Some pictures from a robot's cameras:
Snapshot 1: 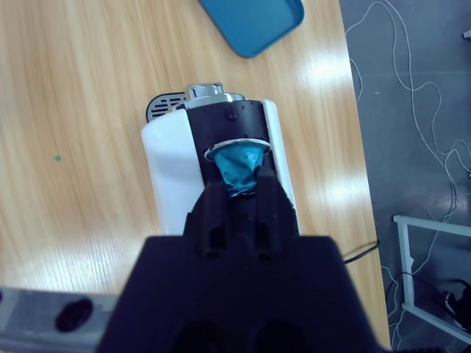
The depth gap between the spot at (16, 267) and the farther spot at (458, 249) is 168 cm.
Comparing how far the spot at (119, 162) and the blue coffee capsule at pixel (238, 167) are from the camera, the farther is the spot at (119, 162).
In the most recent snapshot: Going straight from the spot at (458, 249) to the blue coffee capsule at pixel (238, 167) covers 275 cm.
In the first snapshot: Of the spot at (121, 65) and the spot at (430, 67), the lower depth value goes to the spot at (121, 65).
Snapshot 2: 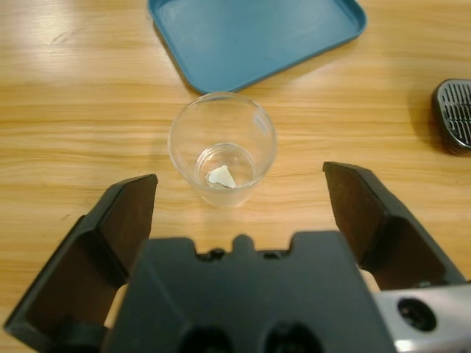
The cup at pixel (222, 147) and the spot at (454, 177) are 26 cm apart.
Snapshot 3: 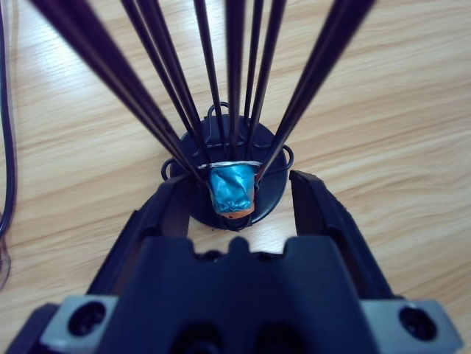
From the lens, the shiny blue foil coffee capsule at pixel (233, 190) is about 13 cm away.
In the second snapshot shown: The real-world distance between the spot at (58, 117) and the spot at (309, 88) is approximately 28 cm.
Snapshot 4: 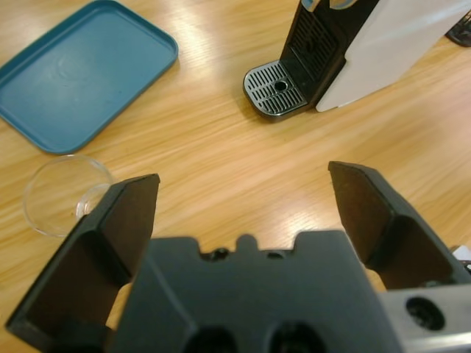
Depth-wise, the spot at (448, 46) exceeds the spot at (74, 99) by 15 cm.
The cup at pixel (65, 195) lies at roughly 26 cm from the camera.
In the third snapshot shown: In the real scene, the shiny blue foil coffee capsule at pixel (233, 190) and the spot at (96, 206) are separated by 15 cm, point to point.
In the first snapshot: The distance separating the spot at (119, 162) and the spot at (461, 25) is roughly 306 cm.
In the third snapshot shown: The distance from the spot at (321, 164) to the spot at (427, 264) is 14 cm.
